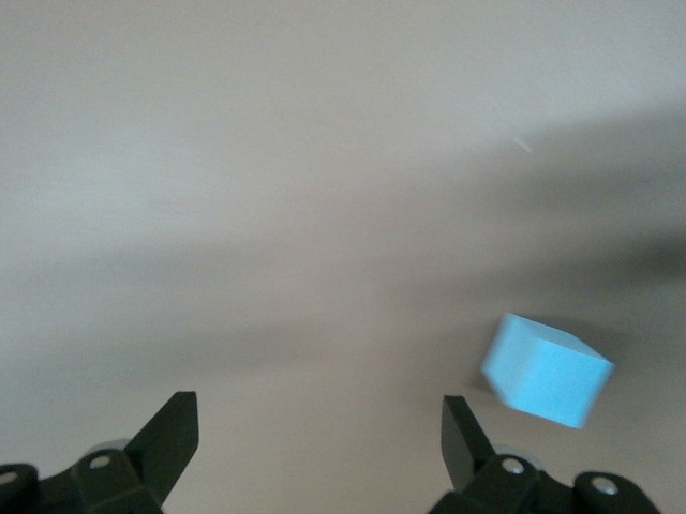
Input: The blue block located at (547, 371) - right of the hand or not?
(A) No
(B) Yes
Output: (B) Yes
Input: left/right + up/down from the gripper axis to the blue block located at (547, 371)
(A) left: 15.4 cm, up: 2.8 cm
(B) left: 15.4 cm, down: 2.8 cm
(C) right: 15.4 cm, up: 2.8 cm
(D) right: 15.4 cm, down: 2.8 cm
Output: (D) right: 15.4 cm, down: 2.8 cm
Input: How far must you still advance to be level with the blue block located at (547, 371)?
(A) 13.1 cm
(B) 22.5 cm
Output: (A) 13.1 cm
